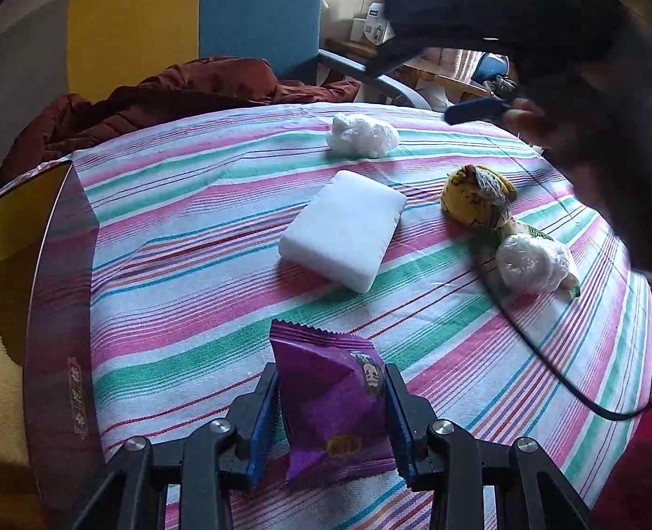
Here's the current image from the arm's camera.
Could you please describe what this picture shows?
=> Black gripper jaws are at a purple packet on a table with a striped cloth, where a white block, crumpled white wads and a yellow wrapped item also lie, while a blurry dark shape reaches in from the upper right.
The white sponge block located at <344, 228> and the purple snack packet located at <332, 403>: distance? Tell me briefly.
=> I get 10.5 cm.
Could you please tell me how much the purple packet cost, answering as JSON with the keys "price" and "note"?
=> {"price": null, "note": "The price can't be told from the photo."}
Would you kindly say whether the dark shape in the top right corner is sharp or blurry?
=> Rather blurry.
